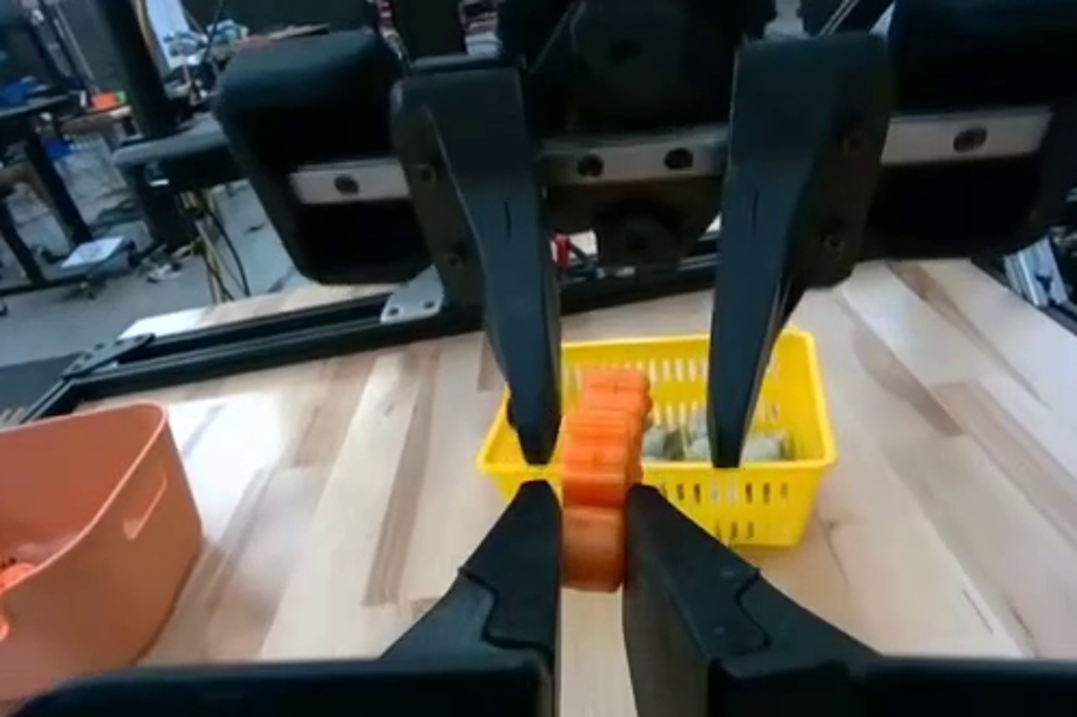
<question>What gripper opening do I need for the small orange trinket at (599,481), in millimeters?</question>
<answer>12</answer>
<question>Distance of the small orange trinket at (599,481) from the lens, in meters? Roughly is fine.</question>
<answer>0.10</answer>
